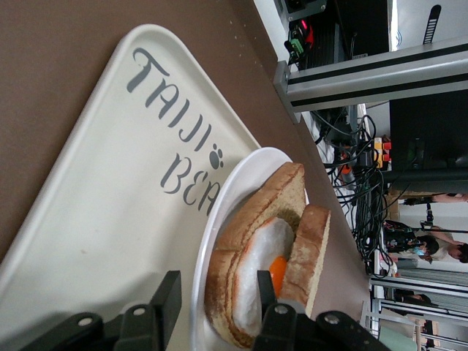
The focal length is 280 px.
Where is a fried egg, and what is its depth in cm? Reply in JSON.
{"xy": [267, 251], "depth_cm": 21.5}
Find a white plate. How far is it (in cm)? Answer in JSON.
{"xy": [256, 168], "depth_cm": 22.4}
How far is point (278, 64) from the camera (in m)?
0.353
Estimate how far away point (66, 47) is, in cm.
12.6
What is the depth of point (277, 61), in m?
0.355
